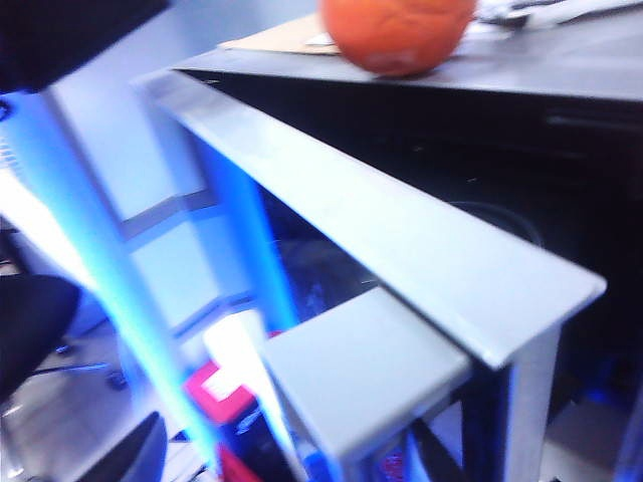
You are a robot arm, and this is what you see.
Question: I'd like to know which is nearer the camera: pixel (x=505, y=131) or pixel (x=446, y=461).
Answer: pixel (x=446, y=461)

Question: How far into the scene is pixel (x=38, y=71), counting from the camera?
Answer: 0.225 metres

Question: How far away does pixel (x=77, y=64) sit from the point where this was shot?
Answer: 0.236 metres

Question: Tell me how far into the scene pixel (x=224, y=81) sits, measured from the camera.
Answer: 0.318 metres

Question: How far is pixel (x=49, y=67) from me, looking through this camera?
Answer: 0.228 metres

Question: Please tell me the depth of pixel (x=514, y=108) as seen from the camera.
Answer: 0.199 metres

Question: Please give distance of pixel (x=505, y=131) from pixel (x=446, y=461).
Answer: 0.165 metres

